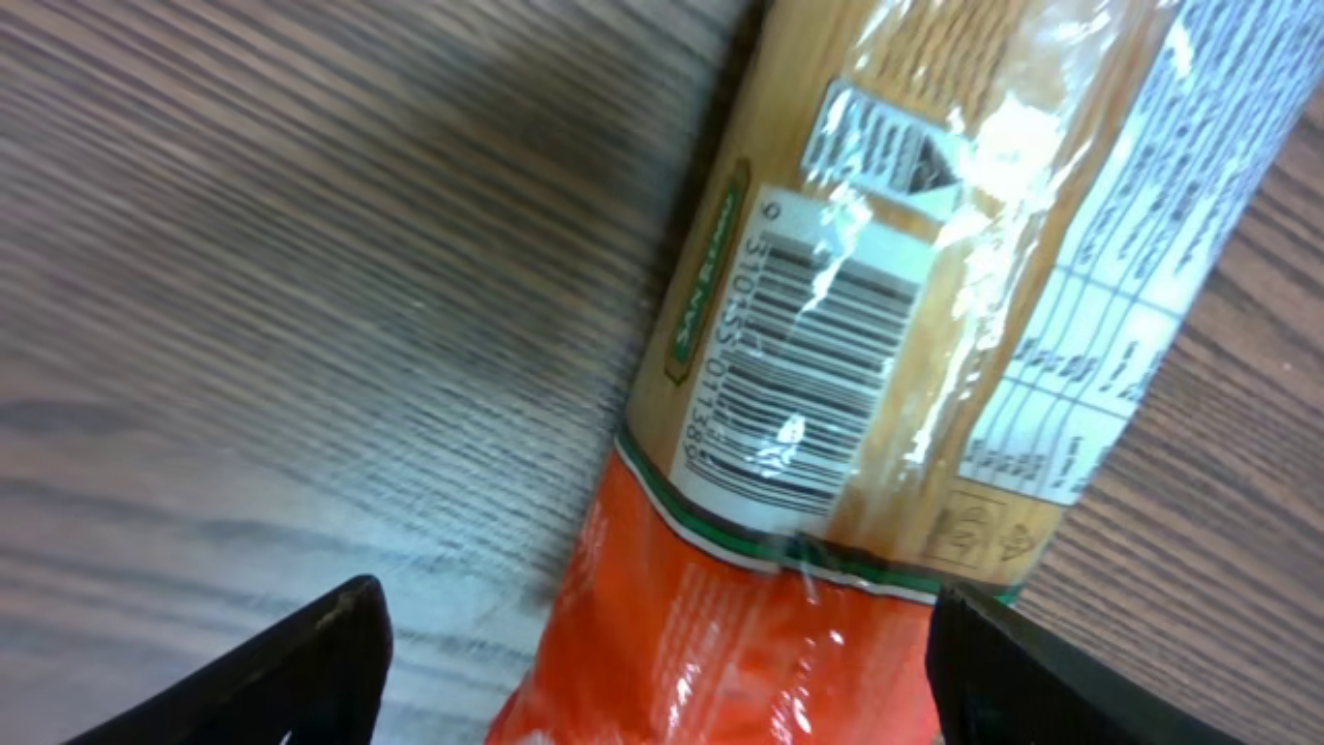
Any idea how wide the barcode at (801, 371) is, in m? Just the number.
0.025

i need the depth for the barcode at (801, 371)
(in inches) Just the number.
3.9

